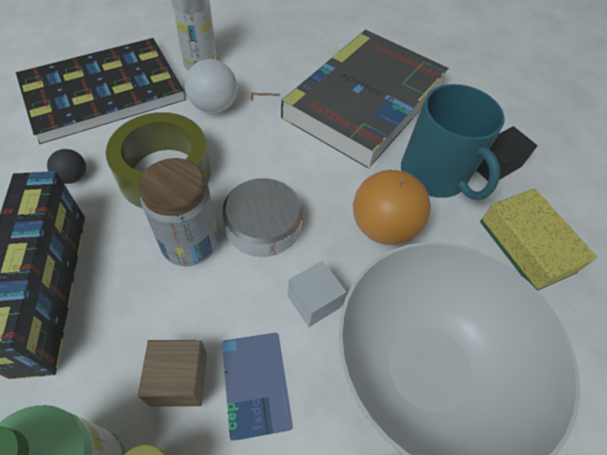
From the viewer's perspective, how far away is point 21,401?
0.369 m

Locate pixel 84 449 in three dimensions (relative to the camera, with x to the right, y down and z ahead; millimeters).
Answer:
(-135, 137, 267)

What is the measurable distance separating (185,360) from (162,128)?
276 mm

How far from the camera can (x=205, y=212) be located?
1.276 ft

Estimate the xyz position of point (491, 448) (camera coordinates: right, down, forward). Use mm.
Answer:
(147, 174, 348)

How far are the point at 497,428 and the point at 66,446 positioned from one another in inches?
12.65

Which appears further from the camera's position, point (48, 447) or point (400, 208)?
point (400, 208)

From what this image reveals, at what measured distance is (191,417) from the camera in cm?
37.2

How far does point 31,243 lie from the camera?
1.177 ft

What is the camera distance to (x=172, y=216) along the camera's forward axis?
1.212 ft

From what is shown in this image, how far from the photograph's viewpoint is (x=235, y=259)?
455mm

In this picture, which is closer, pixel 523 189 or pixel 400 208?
pixel 400 208

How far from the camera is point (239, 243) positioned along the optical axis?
0.443m

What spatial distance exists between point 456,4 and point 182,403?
75.9 centimetres

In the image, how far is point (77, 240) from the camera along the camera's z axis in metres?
0.444

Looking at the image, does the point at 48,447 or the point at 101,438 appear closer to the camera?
the point at 48,447

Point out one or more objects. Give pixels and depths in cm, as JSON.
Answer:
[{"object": "book", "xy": [97, 89], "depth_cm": 55.5}, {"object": "can", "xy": [262, 217], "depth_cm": 44.4}, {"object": "jar", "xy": [179, 210], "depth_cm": 36.2}]

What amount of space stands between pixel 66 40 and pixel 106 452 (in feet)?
1.931
